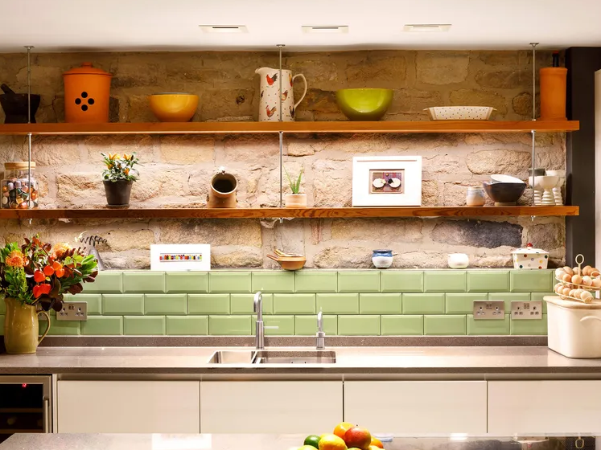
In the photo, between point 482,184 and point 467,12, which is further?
point 482,184

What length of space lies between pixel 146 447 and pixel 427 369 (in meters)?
1.63

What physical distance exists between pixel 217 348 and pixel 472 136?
184cm

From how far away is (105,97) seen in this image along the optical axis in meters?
3.94

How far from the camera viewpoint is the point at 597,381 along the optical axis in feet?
11.4

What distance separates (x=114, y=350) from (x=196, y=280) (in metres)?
0.58

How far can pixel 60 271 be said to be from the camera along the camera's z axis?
12.0 ft

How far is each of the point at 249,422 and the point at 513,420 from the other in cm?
127

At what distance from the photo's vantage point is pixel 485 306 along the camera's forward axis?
13.0 ft

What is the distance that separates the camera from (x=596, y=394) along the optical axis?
347cm

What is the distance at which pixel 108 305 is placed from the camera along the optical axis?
4.00 m

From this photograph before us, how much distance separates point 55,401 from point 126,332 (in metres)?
0.61

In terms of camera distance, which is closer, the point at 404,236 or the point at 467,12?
the point at 467,12

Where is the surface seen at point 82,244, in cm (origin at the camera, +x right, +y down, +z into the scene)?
(-123, 11, 408)

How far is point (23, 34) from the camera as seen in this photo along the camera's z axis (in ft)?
11.7

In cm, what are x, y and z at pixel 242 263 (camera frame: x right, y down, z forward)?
(-33, 21, 408)

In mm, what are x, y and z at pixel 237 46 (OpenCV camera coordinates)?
(-338, -964, 3898)

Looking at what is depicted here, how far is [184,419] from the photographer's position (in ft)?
11.5

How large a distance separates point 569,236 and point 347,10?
71.4 inches

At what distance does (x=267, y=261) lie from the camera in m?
4.08

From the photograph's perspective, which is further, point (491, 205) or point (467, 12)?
point (491, 205)
